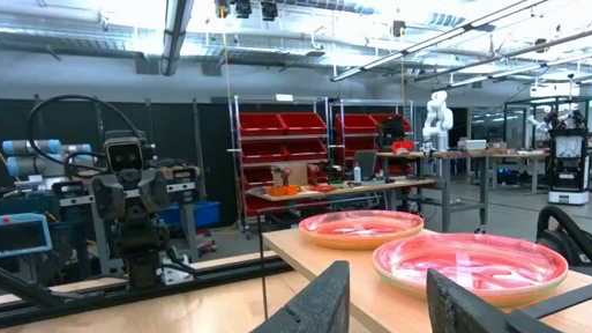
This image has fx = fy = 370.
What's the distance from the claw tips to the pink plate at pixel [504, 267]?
24.0 cm
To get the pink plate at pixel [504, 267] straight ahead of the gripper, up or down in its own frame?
down
